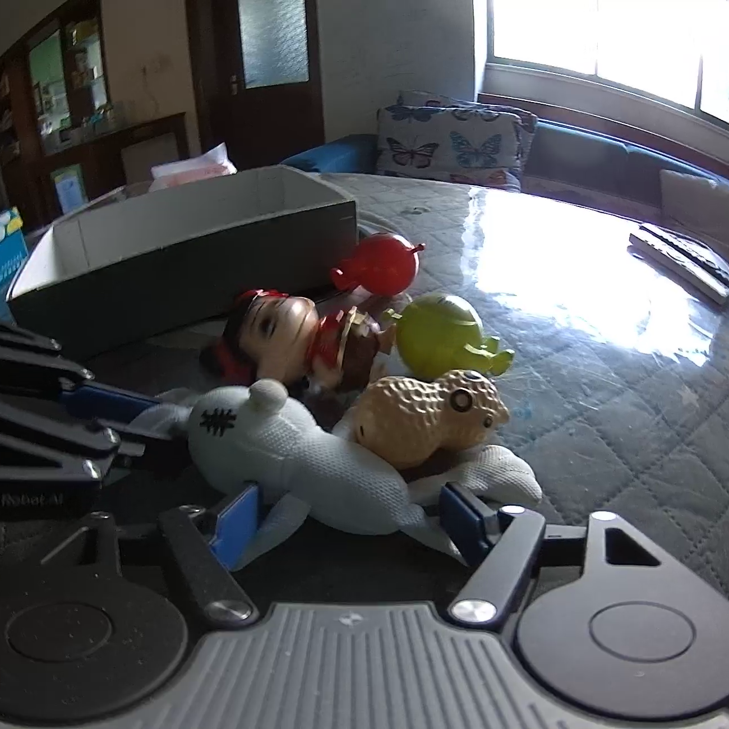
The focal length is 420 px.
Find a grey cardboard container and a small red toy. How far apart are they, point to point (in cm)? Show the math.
Grey cardboard container: at (137, 264), depth ~ 24.7 cm
Small red toy: at (383, 264), depth ~ 28.3 cm
Gap in the image plane ~ 16.7 cm
Depth gap = 28.3 - 24.7 = 3.6 cm
Total distance = sqrt(gap in the image plane**2 + depth gap**2) = sqrt(16.7**2 + 3.6**2) = 17.1 cm
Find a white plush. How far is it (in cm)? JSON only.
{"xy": [255, 434], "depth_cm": 14.5}
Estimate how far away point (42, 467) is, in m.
0.101
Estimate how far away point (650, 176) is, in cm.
128.9
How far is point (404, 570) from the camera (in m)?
0.157
